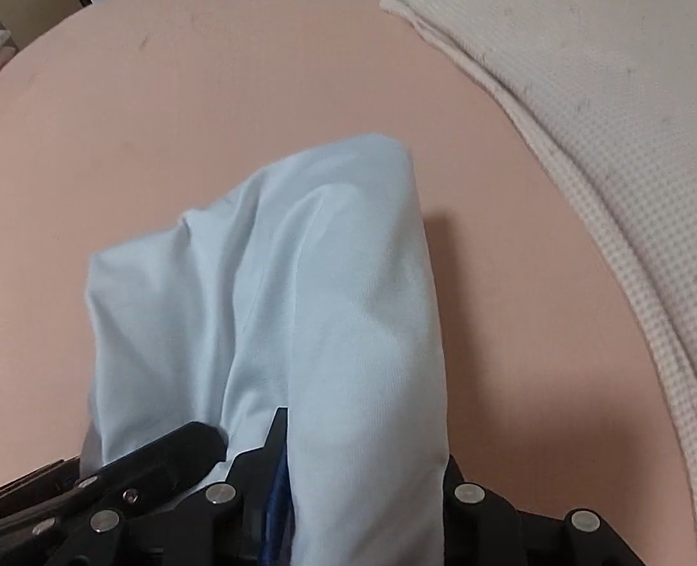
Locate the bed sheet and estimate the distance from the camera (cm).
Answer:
(219, 67), 39.5 cm

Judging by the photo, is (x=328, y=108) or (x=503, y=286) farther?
(x=328, y=108)

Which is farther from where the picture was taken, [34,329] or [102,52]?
[102,52]

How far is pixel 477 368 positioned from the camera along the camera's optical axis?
210 millimetres

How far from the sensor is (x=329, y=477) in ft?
0.248

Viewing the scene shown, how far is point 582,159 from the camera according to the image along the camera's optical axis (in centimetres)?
22.4

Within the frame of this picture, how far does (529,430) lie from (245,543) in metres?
0.174

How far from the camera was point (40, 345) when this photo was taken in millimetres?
260

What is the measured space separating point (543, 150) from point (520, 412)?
6.96 inches

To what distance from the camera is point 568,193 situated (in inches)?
8.68

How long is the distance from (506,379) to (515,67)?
0.840ft

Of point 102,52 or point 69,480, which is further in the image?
point 102,52

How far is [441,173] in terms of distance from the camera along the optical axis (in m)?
0.273

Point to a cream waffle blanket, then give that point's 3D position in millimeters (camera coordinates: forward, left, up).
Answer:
(630, 144), at (214, -201, 105)

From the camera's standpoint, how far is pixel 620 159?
0.213 metres

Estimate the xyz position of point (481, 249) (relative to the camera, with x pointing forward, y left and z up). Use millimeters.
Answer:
(241, -86, 23)

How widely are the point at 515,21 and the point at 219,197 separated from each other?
33.2cm

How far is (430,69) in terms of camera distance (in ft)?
1.084

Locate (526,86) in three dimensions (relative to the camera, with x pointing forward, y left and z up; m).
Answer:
(0.263, -0.142, 0.162)
